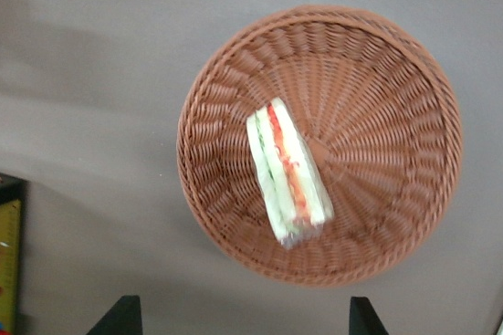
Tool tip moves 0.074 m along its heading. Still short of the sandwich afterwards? Yes.
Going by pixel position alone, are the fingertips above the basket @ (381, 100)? No.
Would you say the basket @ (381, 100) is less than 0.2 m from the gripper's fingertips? No.
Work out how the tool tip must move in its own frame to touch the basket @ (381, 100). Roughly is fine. Right by 0.13 m, up by 0.11 m, forward by 0.24 m.
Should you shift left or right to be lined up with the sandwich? Right.
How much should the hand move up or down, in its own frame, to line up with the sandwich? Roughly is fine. Up by 0.04 m.
